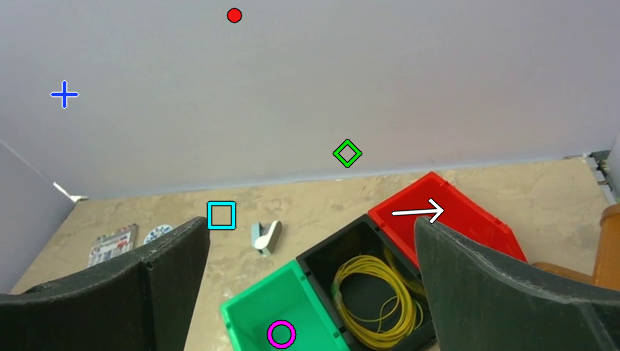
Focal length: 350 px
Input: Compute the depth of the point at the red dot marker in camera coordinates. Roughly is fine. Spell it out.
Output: Forty-eight centimetres.
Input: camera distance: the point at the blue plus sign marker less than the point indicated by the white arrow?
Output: No.
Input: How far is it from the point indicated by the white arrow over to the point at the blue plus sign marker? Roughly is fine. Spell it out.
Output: Seventy centimetres.
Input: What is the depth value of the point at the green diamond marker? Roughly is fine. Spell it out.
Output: Sixty-four centimetres.
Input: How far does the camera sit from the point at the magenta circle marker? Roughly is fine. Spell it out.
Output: Forty-nine centimetres.
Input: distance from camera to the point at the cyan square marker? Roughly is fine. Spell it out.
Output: Seventy centimetres.
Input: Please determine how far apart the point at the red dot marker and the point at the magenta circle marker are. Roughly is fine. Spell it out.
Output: Forty-five centimetres.
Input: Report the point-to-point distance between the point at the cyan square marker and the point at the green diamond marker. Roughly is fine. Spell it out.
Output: Twenty-eight centimetres.
